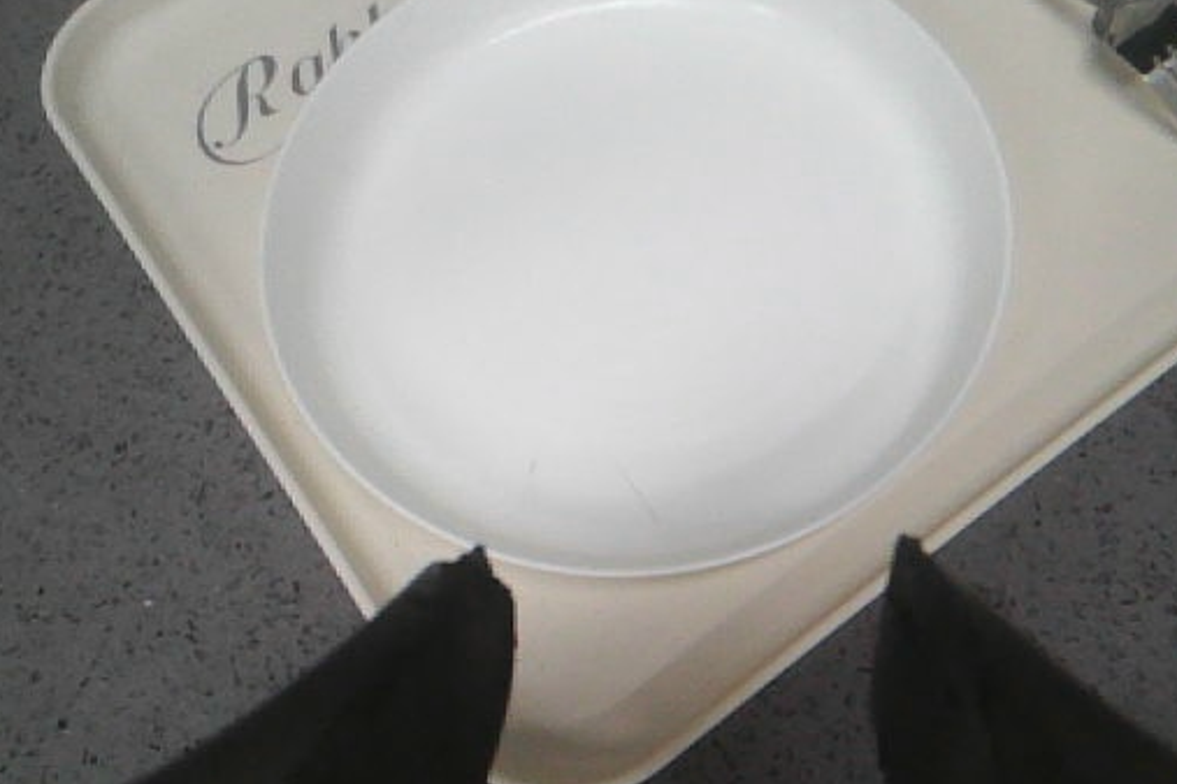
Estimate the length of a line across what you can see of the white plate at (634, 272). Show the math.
Real size: about 18.3 cm
Edge pixels: (265, 250), (1006, 250)
Size in pixels = 1006 - 265 = 741 px
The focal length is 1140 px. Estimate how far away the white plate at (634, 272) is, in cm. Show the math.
Depth = focal length * real size / size in pixels = 1140 * 18.3 / 741 = 28.2 cm
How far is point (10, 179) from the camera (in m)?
0.321
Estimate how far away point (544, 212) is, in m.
0.304
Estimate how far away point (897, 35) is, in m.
0.314
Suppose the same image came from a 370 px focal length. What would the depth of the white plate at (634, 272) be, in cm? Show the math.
Depth = focal length * real size / size in pixels = 370 * 18.3 / 741 = 9.1 cm
